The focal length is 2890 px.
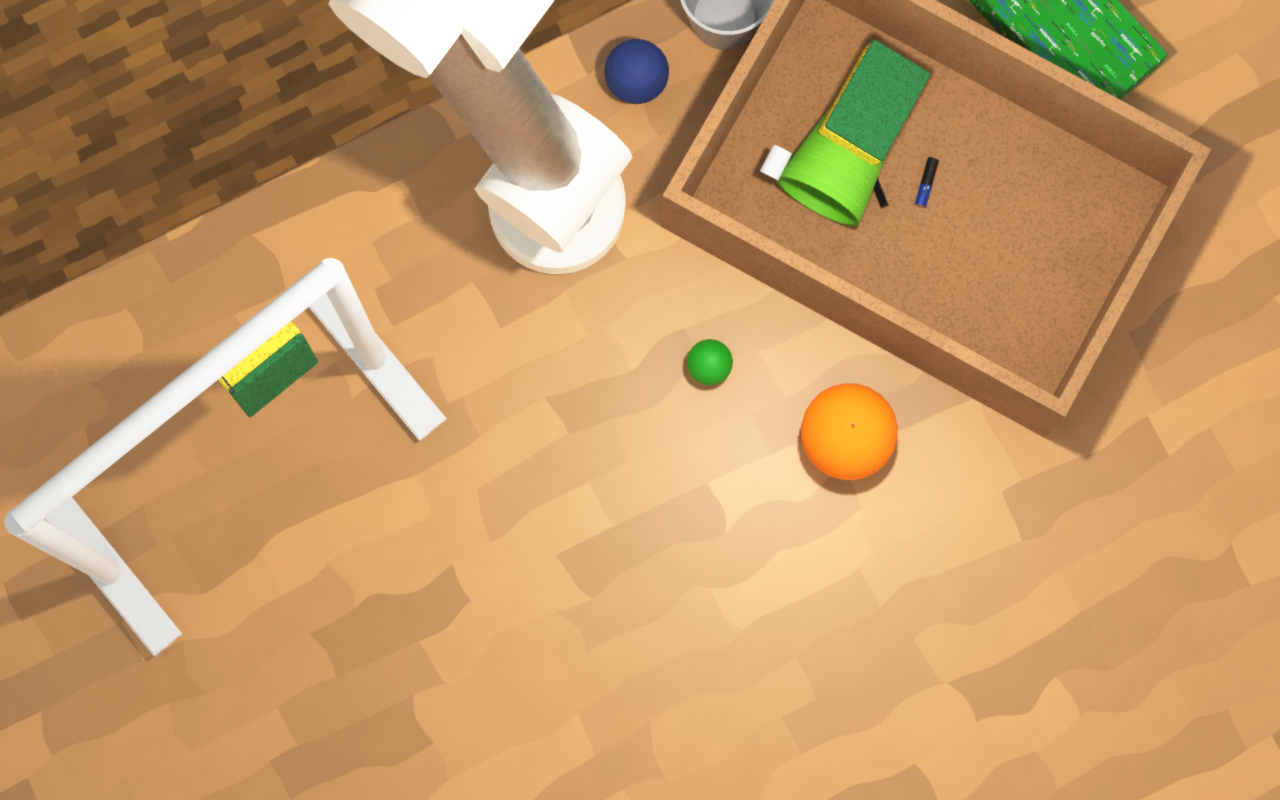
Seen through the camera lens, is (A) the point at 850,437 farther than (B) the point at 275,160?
No

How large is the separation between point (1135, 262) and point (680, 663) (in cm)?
51.1

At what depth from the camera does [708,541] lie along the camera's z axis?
2486mm

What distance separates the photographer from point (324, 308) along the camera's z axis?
2.505 metres

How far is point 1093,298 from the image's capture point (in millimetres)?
2518

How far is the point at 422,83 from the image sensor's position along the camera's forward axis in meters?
3.517

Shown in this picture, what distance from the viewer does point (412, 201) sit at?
2.532 m

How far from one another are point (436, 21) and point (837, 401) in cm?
55.2

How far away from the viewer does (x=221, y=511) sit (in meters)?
2.489

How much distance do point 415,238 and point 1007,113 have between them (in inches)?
20.91

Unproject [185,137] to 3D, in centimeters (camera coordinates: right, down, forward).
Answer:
(-55.0, -31.8, 350.5)

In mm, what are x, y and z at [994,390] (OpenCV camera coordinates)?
(298, -8, 2431)

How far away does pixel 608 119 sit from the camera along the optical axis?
8.349 feet

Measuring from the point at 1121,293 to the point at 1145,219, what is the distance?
0.503 feet

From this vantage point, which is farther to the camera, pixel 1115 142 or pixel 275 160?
pixel 275 160

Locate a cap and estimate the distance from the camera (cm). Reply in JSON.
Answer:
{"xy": [775, 162], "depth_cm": 246.5}

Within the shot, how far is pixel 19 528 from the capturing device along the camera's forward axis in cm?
210.2
